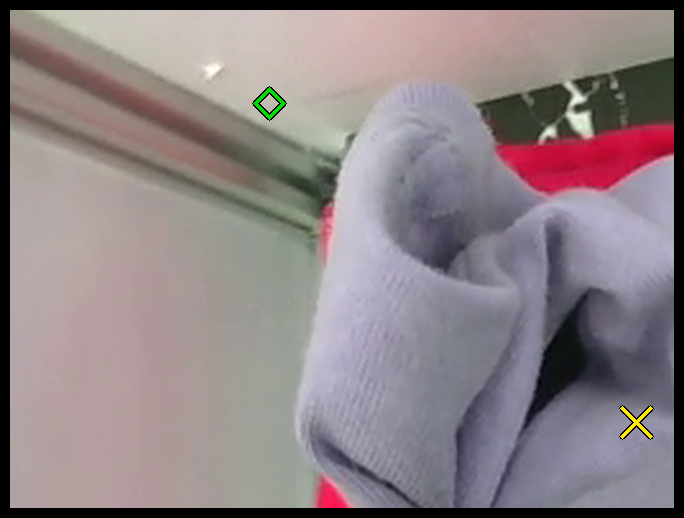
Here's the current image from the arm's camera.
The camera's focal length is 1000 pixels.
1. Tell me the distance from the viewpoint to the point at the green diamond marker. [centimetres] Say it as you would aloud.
Forty-four centimetres
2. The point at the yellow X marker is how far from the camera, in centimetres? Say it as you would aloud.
Thirteen centimetres
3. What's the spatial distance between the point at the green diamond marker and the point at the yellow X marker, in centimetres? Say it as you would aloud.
Thirty-three centimetres
